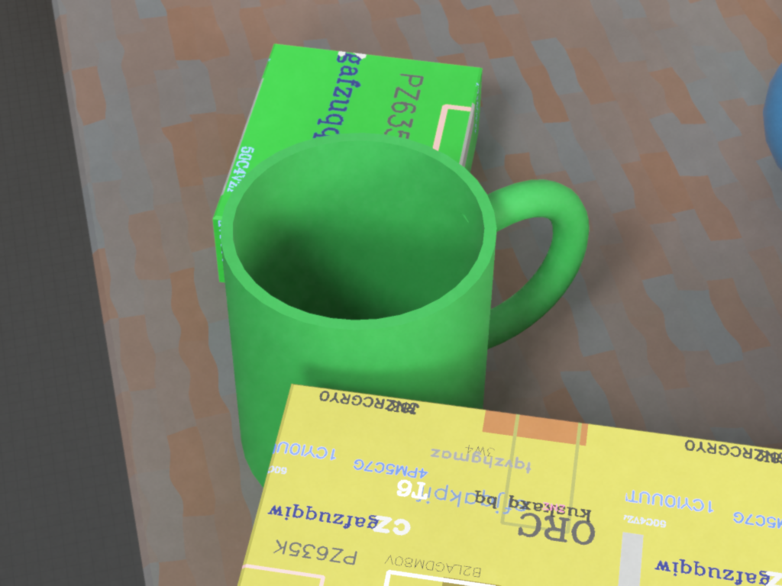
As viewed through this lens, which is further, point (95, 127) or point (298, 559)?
point (95, 127)

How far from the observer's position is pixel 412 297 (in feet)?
1.51

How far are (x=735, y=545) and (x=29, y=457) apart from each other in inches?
50.46

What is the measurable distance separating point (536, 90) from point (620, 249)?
0.256ft

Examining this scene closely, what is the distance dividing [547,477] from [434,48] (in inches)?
9.76

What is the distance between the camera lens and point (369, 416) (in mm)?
371

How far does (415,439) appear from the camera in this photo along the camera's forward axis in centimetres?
36.7

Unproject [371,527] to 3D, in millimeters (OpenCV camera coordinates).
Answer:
(-4, 50, 351)

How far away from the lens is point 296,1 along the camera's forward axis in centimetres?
59.0

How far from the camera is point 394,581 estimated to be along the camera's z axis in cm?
34.2

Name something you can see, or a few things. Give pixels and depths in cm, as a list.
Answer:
- mug [376, 262]: 45.5 cm

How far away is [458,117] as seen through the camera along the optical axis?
506mm

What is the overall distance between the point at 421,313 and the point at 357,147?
6.1cm

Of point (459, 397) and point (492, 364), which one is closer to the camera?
point (459, 397)

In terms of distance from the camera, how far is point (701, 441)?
0.37m

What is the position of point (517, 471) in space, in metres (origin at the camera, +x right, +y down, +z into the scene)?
(0.028, 0.040, 0.361)

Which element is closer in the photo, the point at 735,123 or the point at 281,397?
the point at 281,397

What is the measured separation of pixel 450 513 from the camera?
13.93 inches
